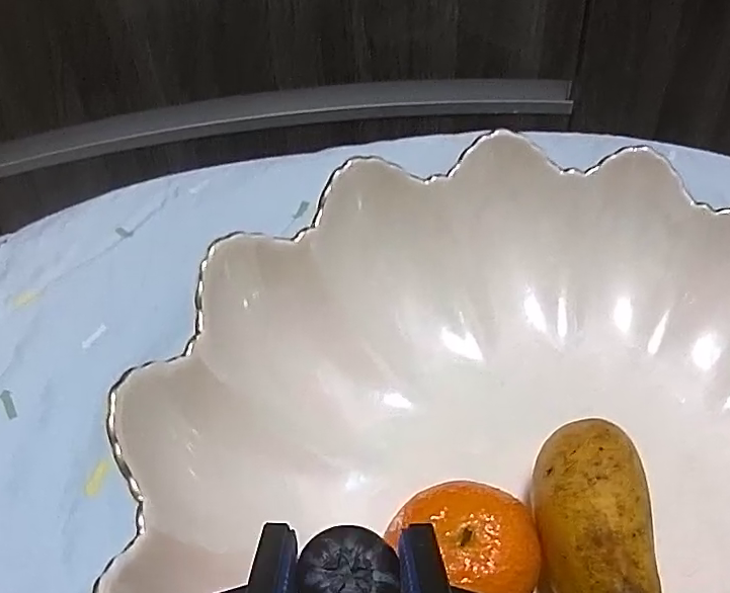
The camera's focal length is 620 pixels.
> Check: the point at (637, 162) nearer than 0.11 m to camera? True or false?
false
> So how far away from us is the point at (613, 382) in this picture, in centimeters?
about 23.6 cm
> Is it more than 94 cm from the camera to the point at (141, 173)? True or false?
false
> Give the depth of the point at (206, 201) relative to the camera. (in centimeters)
about 32.8 cm
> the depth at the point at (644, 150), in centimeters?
about 23.9 cm
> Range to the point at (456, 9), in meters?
about 0.488 m
